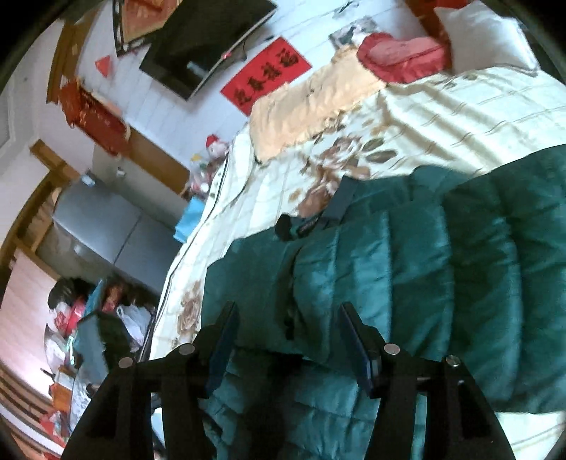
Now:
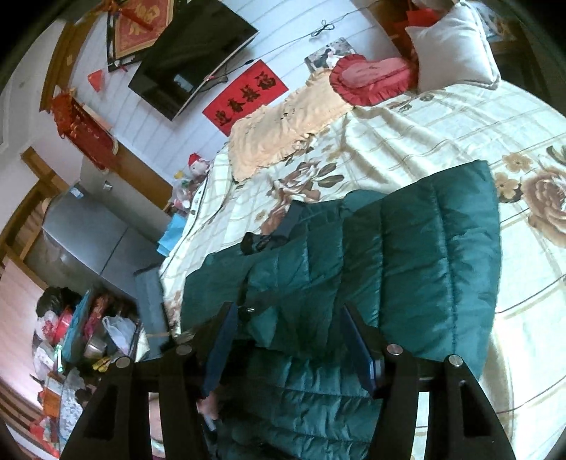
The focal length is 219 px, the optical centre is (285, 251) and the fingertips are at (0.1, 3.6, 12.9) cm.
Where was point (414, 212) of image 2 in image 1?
[539, 193]
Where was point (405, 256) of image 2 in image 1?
[544, 250]
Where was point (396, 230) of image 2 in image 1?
[524, 214]
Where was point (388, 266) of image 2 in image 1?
[525, 262]
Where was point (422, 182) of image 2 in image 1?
[533, 159]
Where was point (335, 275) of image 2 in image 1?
[437, 270]
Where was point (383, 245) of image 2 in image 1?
[514, 233]
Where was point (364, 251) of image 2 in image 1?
[484, 239]
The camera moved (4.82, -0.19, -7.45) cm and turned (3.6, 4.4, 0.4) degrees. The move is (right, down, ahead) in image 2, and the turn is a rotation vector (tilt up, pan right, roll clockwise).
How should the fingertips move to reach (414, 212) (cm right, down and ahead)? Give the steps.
Match in image 1: (539, 193)
Lens distortion: too large to triangulate
Depth ≈ 14.4 cm
Right of the camera ≈ 9.8 cm
Down from the camera ≈ -3.0 cm
Offset = (right, down, depth) - fingertips = (9.8, -3.0, 14.4) - (0.1, 3.6, 12.9) = (9.7, -6.6, 1.5) cm
Between the fingers? no
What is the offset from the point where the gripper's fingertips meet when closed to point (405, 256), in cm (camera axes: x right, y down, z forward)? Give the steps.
Match in image 1: (544, 250)
Lens distortion: too large to triangulate
Depth ≈ 13.6 cm
Right of the camera ≈ 8.4 cm
Down from the camera ≈ 0.4 cm
Offset = (right, down, depth) - fingertips = (8.4, 0.4, 13.6) - (0.1, 3.6, 12.9) = (8.3, -3.2, 0.7) cm
Between the fingers? no
